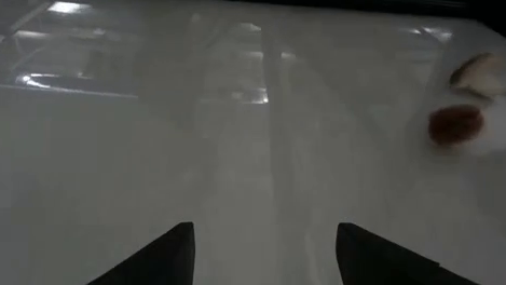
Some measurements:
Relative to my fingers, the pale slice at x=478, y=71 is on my right.
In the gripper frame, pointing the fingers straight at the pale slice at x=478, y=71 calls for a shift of 15.8cm right and 4.4cm up.
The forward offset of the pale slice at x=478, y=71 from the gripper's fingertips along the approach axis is 15.8cm.
